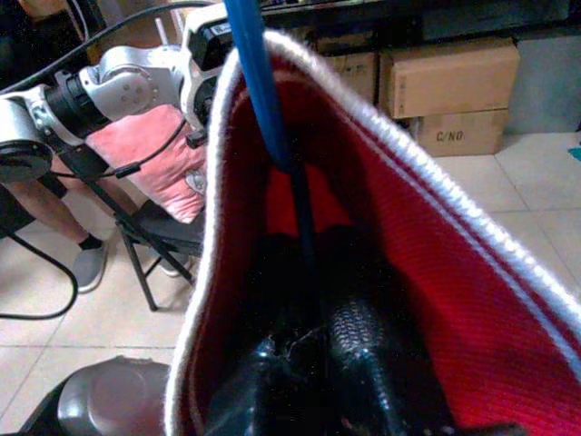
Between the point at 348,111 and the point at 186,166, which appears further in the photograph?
the point at 186,166

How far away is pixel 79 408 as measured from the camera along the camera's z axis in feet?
1.043

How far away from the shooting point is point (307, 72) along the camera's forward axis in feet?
0.209

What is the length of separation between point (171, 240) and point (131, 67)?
61.6cm

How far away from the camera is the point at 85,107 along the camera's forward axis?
1.121 feet

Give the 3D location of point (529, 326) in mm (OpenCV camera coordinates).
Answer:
(39, 19, 60)

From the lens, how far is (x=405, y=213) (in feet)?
0.226

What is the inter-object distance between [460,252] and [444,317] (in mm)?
17

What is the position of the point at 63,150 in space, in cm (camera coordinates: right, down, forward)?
(-22.8, -6.3, 36.7)

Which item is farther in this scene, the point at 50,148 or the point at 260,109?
the point at 50,148

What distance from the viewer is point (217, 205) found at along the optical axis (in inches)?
2.51

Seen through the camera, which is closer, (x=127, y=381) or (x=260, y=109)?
(x=260, y=109)

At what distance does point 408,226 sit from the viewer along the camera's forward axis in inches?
2.75

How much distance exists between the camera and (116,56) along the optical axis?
335 mm

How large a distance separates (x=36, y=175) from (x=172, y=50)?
0.588 ft

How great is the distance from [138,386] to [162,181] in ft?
2.017

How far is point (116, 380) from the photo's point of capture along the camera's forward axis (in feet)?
1.146

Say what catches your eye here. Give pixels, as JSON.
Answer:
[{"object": "blue hanger", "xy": [259, 81]}]
